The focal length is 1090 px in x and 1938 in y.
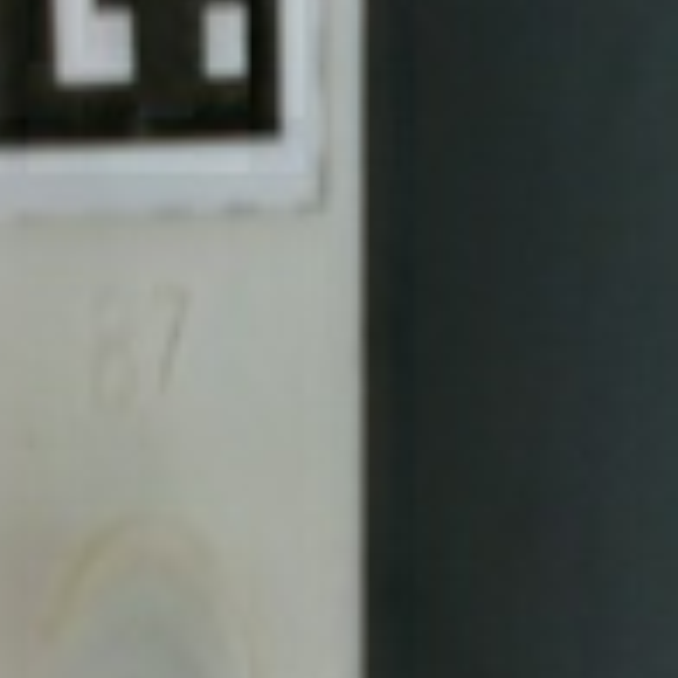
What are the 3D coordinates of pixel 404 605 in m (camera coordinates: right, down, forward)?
(0.011, 0.025, 0.184)

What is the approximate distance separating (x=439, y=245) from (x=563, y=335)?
22 millimetres

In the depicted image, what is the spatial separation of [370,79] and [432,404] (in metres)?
0.032

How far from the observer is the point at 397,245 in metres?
0.176

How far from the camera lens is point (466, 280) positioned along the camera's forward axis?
17.7 cm

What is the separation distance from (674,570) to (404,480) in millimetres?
45

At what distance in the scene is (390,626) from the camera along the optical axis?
0.604 feet

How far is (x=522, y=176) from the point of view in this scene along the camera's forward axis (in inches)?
6.90

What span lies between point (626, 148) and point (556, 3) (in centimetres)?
1.7

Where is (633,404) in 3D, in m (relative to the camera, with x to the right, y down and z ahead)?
(0.047, 0.006, 0.181)

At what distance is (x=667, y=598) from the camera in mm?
185

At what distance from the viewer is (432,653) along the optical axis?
0.185 metres

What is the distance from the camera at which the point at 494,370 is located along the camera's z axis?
17.9 centimetres

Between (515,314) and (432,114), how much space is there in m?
0.023

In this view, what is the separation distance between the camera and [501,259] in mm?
177

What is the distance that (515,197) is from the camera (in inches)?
6.91

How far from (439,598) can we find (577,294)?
36mm

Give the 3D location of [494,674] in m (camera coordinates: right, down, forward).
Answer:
(0.026, 0.032, 0.186)
